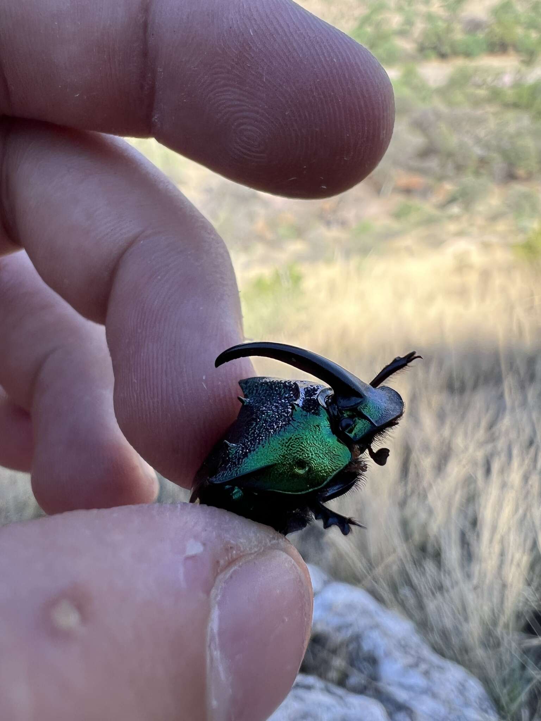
### From where this photo was taken, how far away is the iridescent green beetle at pixel (x=298, y=440)?
The iridescent green beetle at pixel (x=298, y=440) has a depth from the camera of 8.2 centimetres.

### Depth to pixel (x=149, y=245), please.
In this image, the depth of pixel (x=149, y=245) is roughly 10.7 centimetres.

### How far is pixel (x=12, y=96) from where the picture was taken?
Seen from the camera, pixel (x=12, y=96) lies at a depth of 11.1 centimetres.

### Checking: how far is pixel (x=246, y=610) from my camera right now?
Pixel (x=246, y=610) lies at roughly 7.6 centimetres from the camera.

### What's the distance to pixel (x=38, y=125) from the camera position?
Pixel (x=38, y=125) lies at roughly 11.6 centimetres from the camera.

### how far is pixel (x=246, y=610) from the iridescent green beetle at pixel (x=298, y=440) in real life
The distance separating the iridescent green beetle at pixel (x=298, y=440) and pixel (x=246, y=610) is roughly 1.6 centimetres.

